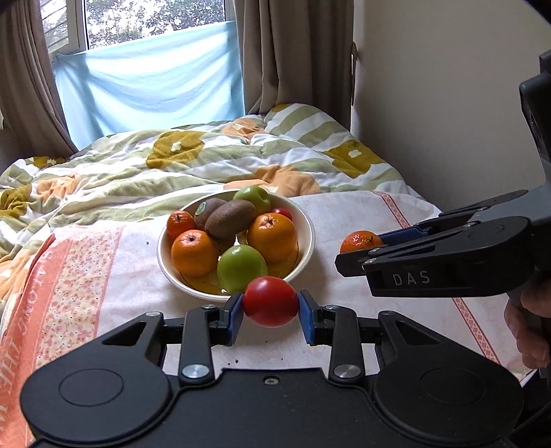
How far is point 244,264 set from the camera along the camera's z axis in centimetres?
25.6

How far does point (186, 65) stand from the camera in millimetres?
1155

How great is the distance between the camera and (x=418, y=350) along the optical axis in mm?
64

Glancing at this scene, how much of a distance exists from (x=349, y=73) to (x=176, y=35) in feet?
3.218

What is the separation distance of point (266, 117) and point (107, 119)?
3.232ft

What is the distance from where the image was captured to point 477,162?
23.70 inches

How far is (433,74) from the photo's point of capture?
663mm

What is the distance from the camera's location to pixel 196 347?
0.242 ft

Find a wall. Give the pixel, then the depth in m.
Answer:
(448, 103), 0.649 m

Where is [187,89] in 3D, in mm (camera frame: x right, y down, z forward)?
(-487, -865, 1250)

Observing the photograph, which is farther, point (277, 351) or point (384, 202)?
point (384, 202)

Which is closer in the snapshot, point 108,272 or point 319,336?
point 319,336

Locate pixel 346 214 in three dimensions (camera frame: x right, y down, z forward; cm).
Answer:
(11.8, -3.8, 39.0)

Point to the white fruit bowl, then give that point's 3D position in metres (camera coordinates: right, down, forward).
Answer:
[307,221], at (0.046, -0.023, 0.327)

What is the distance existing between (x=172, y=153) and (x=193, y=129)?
0.320 meters

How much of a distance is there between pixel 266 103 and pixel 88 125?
112.0 cm

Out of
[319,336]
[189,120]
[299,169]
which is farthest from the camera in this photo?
[189,120]

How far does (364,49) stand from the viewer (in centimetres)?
99.5

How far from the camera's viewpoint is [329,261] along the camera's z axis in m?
0.324

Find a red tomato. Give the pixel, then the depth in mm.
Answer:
(271,301), 135 mm
